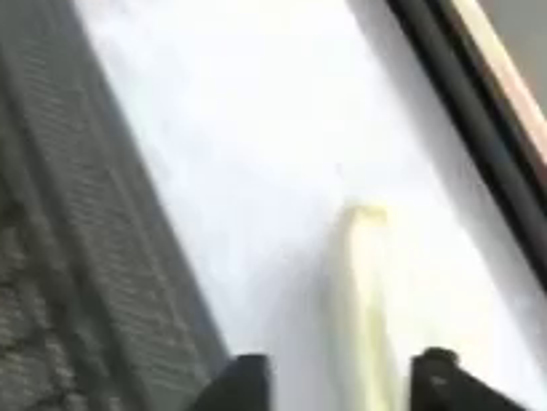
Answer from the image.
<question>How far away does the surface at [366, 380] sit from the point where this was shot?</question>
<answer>33.6 cm</answer>
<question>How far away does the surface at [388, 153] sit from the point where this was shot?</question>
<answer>38.0 cm</answer>
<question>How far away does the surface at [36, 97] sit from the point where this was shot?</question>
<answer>37.8 cm</answer>
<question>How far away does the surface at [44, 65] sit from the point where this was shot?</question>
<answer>38.5 cm</answer>
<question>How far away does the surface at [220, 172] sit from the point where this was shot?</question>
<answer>37.1 cm</answer>
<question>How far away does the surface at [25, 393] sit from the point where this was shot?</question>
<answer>32.7 cm</answer>
